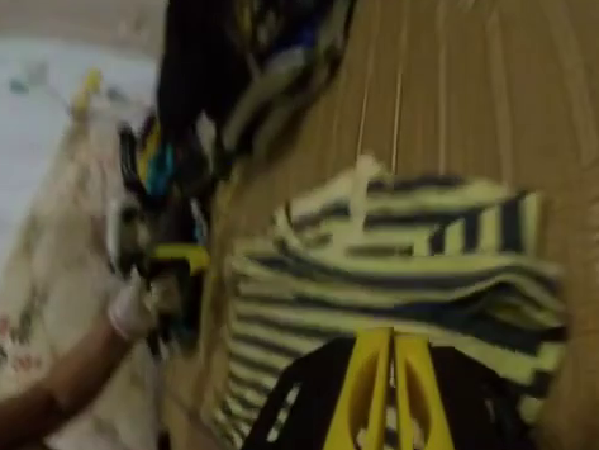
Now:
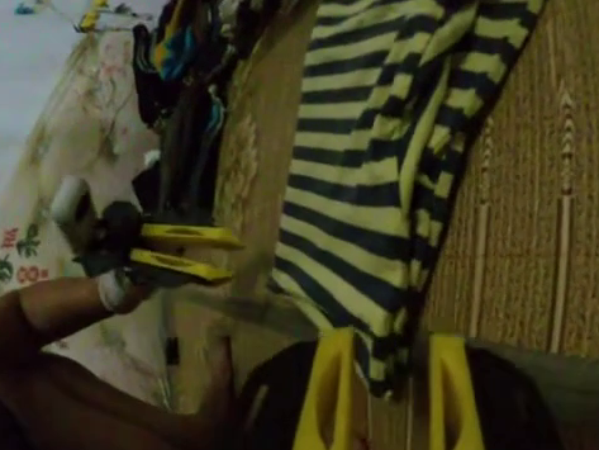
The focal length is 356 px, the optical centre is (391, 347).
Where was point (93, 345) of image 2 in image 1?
[86, 434]
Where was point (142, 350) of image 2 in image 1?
[135, 440]
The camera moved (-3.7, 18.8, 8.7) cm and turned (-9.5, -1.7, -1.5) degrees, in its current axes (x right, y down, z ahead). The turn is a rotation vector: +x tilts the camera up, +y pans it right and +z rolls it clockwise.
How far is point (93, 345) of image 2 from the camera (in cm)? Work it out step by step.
In image 1: (86, 434)
Lens distortion: too large to triangulate
Depth: about 149.9 cm
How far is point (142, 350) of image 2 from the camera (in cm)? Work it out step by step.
In image 1: (135, 440)
Lens distortion: too large to triangulate
Depth: about 166.8 cm
